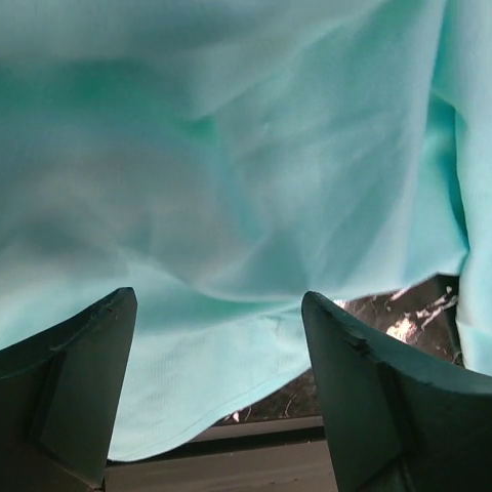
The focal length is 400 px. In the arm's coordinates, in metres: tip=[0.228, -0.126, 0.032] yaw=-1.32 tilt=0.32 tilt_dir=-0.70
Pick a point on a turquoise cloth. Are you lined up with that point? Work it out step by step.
Turquoise cloth: at (226, 158)
Spot straight below the gripper: (211, 281)
Error right in the picture ≈ 0.009 m
Error up in the picture ≈ 0.046 m
Picture right, in the arm's axes = (cos(yaw), sin(yaw)) = (cos(-1.32), sin(-1.32)) = (0.248, -0.969)
Picture up, in the arm's axes = (-sin(yaw), cos(yaw)) = (0.969, 0.248)
Move = error right × picture right + error up × picture up = 0.009 × (0.248, -0.969) + 0.046 × (0.969, 0.248) = (0.047, 0.003) m
Goal = tip + move = (0.228, -0.126) + (0.047, 0.003) = (0.275, -0.123) m
Length of the move = √(0.047² + 0.003²) = 0.047 m
Lined up (within 0.02 m)? 0.047 ≥ 0.02, so no
